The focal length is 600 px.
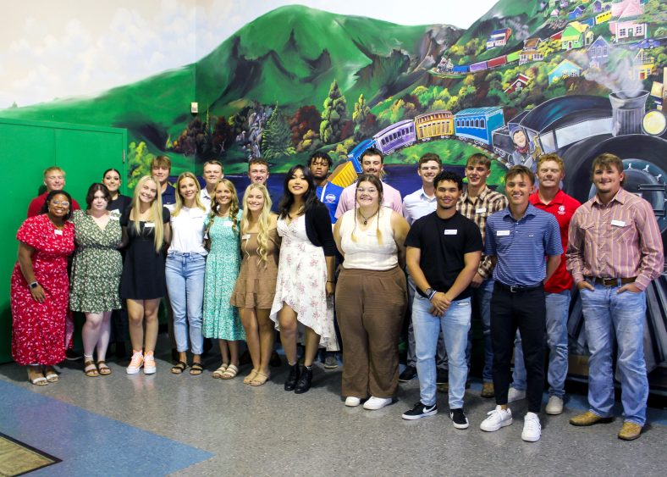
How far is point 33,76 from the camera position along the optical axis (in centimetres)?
586

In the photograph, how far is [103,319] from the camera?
4.75 metres

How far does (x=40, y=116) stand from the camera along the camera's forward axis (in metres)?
5.93

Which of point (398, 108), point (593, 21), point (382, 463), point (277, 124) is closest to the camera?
point (382, 463)

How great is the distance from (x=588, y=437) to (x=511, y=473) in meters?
0.75

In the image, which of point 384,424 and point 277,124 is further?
point 277,124

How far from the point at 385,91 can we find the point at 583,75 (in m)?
1.81

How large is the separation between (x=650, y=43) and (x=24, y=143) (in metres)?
4.81

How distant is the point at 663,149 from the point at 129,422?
12.6 ft

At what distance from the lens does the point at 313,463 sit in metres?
3.15

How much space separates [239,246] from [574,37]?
288 cm

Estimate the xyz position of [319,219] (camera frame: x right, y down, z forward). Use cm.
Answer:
(-10, -13, 416)

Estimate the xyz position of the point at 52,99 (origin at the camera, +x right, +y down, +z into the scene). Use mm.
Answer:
(-2797, -1379, 6008)

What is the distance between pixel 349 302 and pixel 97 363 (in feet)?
7.45

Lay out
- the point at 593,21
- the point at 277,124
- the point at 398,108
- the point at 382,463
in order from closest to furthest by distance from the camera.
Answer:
the point at 382,463 → the point at 593,21 → the point at 398,108 → the point at 277,124

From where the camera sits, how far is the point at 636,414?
351 cm

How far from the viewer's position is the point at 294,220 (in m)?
4.22

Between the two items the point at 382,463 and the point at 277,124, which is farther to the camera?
the point at 277,124

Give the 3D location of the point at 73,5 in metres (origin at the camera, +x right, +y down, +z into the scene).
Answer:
(-2.64, -2.36, 6.14)

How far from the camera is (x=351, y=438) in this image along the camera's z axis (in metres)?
3.48

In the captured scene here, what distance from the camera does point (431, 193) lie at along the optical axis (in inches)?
170

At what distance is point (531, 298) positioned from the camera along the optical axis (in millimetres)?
3449

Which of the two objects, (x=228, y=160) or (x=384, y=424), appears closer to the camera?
(x=384, y=424)
